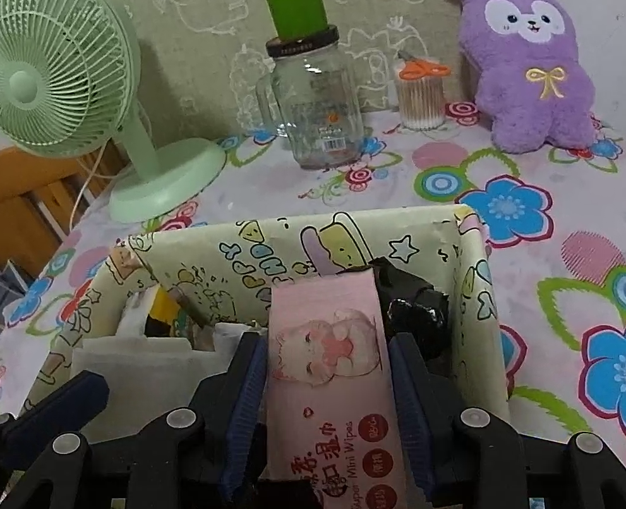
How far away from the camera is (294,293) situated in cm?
14.1

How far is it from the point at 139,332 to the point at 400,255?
13.0 cm

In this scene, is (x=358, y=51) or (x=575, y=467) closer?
(x=575, y=467)

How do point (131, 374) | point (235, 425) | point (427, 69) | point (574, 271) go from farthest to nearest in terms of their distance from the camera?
point (427, 69), point (574, 271), point (131, 374), point (235, 425)

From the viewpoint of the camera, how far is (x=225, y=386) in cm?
9.4

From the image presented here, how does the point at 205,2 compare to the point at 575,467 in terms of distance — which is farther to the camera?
the point at 205,2

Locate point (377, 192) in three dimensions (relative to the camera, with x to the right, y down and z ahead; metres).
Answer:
(0.059, -0.057, 0.350)

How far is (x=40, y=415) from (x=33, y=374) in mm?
252

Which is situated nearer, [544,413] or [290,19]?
[544,413]

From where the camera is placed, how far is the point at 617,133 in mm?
329

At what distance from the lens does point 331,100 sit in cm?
35.6

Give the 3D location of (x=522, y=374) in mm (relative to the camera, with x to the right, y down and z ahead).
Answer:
(118, 69, 190)

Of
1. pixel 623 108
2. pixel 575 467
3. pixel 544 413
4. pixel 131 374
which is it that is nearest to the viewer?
pixel 575 467

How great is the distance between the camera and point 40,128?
30.6 cm

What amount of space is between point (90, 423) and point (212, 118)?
19.11 inches

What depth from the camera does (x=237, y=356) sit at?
10.9cm

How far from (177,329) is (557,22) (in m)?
0.440

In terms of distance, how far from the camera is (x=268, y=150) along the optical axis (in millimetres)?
473

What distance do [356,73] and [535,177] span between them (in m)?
0.269

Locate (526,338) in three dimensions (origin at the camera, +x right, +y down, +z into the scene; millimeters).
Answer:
(128, 51, 205)

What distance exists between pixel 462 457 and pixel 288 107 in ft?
1.159

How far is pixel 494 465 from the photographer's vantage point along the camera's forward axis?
0.061m

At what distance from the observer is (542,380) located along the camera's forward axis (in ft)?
0.600
